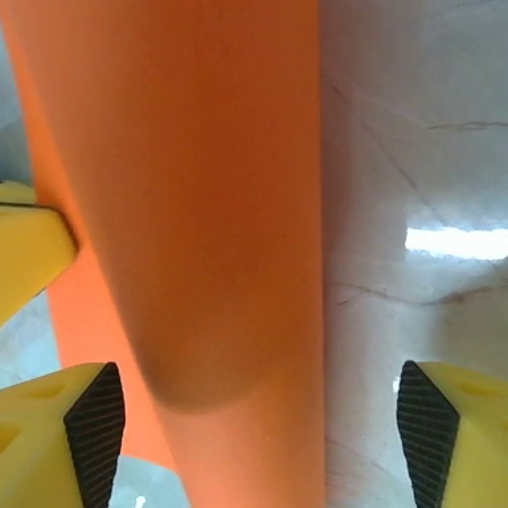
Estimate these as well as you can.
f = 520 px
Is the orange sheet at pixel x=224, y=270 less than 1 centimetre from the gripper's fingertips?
no

